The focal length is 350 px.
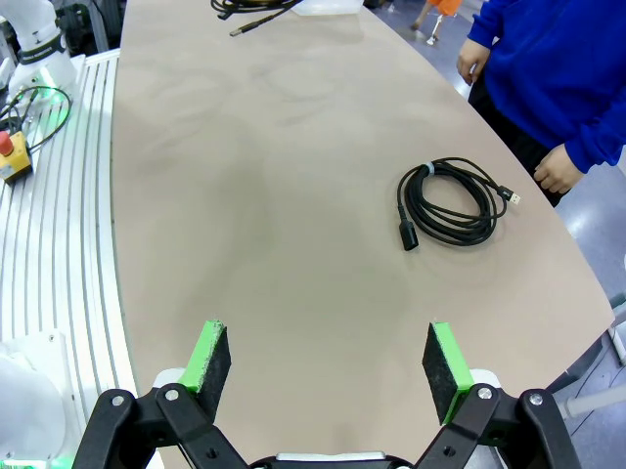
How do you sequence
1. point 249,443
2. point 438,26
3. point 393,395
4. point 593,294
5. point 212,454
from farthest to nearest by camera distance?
point 438,26 > point 593,294 > point 393,395 > point 249,443 > point 212,454

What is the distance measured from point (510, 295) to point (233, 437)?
1.122 ft

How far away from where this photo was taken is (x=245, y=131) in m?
0.459

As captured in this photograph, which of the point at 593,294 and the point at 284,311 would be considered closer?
the point at 284,311

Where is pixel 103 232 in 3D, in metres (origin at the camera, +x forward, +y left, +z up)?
(0.514, 0.348, 0.017)

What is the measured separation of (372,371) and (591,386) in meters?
1.650

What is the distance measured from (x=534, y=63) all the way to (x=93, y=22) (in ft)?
6.510

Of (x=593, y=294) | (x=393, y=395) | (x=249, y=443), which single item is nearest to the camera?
(x=249, y=443)

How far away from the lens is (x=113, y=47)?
1627 mm

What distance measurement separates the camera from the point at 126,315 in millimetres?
311

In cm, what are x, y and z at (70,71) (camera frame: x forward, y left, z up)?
(69.1, 63.6, 44.7)

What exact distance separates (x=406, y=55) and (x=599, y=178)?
8.228 ft

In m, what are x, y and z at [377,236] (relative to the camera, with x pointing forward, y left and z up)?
(0.396, -0.072, 0.006)

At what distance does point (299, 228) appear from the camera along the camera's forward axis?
38.9 cm

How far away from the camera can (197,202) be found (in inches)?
15.35

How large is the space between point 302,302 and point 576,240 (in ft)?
6.740

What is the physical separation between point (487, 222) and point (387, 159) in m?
0.157

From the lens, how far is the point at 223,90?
1.654 feet

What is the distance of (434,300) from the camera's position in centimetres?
36.3

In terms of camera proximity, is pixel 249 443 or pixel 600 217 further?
pixel 600 217

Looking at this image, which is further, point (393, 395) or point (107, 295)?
point (107, 295)

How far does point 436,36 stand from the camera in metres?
2.683

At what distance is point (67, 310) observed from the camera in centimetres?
43.7
